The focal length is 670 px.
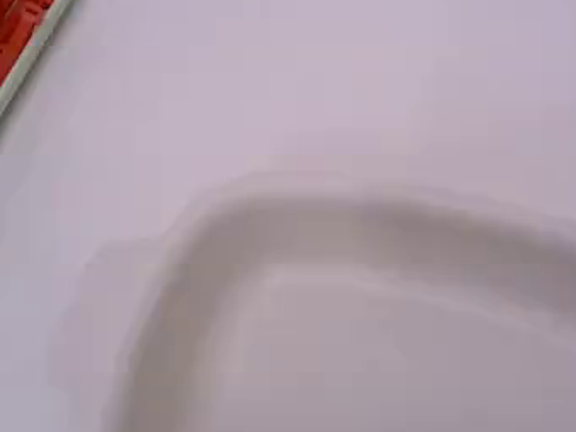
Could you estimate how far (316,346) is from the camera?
0.845ft

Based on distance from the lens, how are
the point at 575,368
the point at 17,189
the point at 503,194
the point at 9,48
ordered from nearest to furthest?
the point at 575,368
the point at 503,194
the point at 17,189
the point at 9,48

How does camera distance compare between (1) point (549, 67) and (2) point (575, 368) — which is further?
(1) point (549, 67)

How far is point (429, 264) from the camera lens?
259 millimetres

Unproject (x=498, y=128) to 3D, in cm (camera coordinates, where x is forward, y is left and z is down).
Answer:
(29.9, -9.5, -3.9)

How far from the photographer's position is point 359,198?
248 mm

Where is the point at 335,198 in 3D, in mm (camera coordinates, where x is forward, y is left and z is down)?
(250, -18, -7)

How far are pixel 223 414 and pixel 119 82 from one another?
176 mm

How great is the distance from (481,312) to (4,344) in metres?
0.19

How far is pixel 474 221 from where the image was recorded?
0.24 m

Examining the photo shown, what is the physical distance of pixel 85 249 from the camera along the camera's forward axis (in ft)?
0.96

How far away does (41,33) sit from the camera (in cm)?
34.2

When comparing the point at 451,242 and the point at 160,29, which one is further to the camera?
the point at 160,29

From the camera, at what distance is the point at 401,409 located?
243mm

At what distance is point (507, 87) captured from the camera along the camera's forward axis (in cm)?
30.9

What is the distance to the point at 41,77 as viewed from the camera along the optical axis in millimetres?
343

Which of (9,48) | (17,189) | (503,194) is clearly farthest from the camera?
(9,48)

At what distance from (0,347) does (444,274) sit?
18.2 cm

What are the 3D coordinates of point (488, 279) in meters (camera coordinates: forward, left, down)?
(0.255, -0.077, 0.025)

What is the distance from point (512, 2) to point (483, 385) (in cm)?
19.8

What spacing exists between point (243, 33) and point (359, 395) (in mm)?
193
